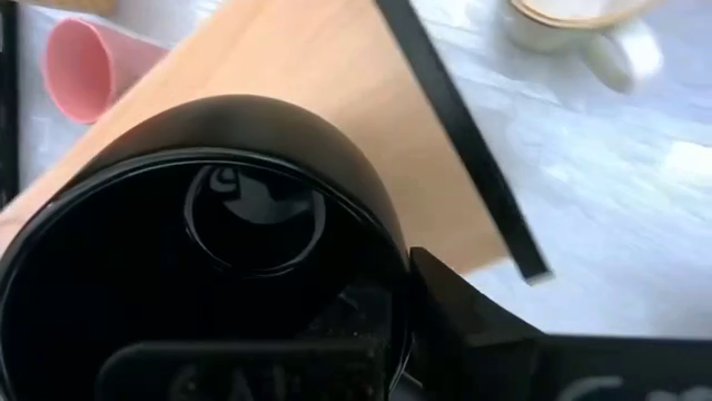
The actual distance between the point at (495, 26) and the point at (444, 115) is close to 19.2 cm.
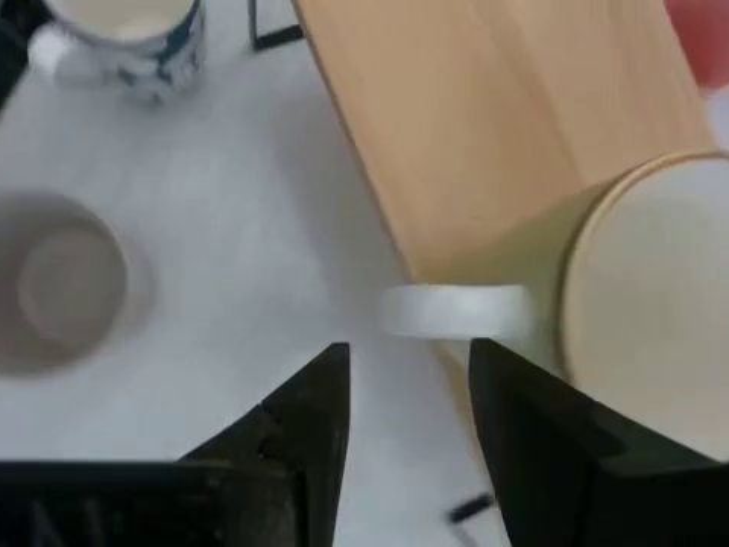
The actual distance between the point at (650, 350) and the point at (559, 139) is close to 15.6 cm.
